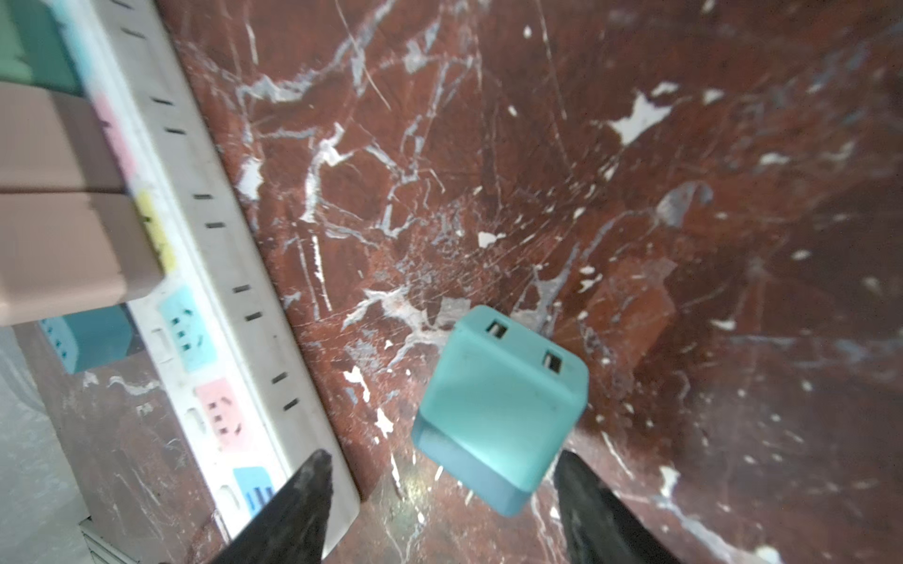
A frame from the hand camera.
Placing a thin print of this photo face up on a lightbox and looking down, which side would the white power strip appear on: left or right?
[A] right
[B] left
B
Pulled directly away from the camera, would the teal plug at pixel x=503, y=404 lead the way ahead of the white power strip?
[A] yes
[B] no
B
Suppose a depth sensor's output is colored so far things are bright and near things are dark. Which of the teal plug or the white power strip shows up brighter?
[A] the teal plug
[B] the white power strip
B
To keep the white power strip from colliding with the teal plug, which sideways direction in the image should it not be moved, left or right?
[A] right
[B] left
A
